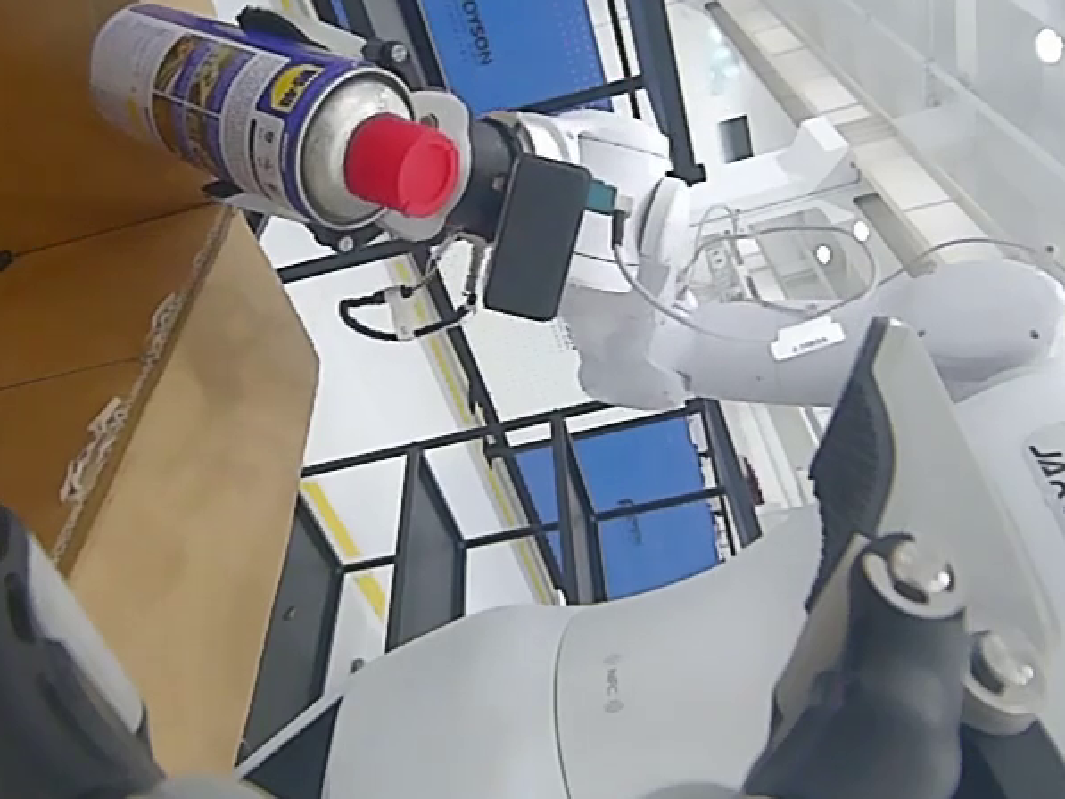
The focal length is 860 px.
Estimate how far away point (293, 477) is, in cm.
47.0
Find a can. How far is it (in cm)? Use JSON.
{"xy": [261, 111], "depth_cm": 33.1}
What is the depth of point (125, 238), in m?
0.491
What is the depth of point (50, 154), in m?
0.482
